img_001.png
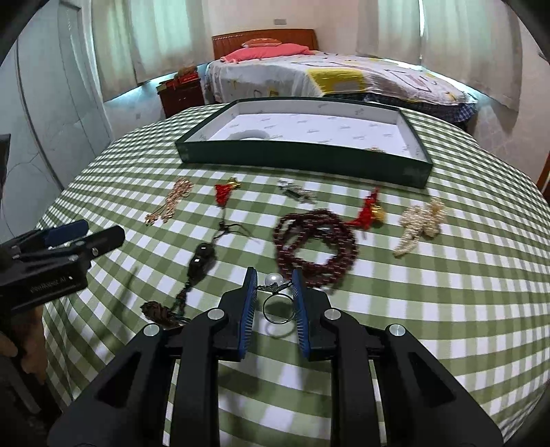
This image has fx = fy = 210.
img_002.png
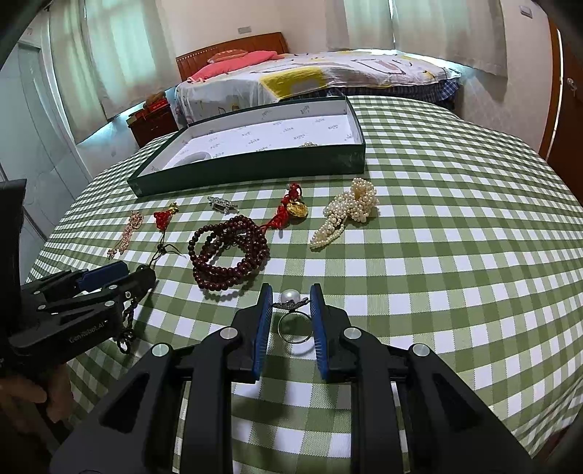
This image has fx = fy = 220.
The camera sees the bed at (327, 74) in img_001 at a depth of 513 mm.
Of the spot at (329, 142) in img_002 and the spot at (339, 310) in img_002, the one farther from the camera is the spot at (329, 142) in img_002.
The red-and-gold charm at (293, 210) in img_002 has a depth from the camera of 186 mm.
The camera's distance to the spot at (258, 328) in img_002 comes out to 85 mm.
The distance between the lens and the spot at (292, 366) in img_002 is 112 mm.
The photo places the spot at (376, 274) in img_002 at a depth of 144 mm.
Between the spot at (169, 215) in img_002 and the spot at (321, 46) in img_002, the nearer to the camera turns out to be the spot at (169, 215) in img_002.
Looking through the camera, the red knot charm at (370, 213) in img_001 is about 168 mm away.
